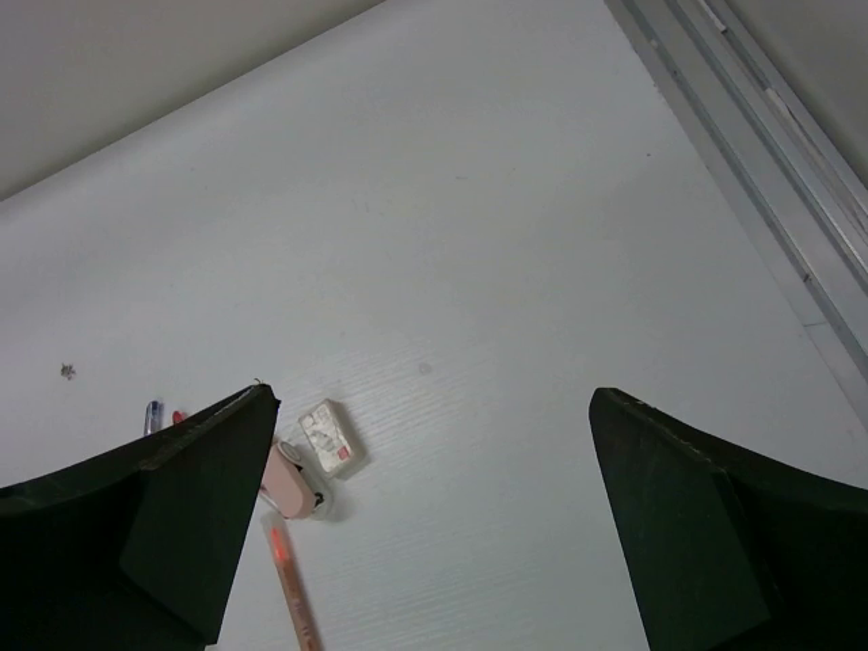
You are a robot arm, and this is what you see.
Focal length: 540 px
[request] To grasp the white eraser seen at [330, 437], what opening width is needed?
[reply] 31mm
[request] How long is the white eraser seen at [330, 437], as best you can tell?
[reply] 55mm
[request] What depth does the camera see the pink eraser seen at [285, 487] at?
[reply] 390mm
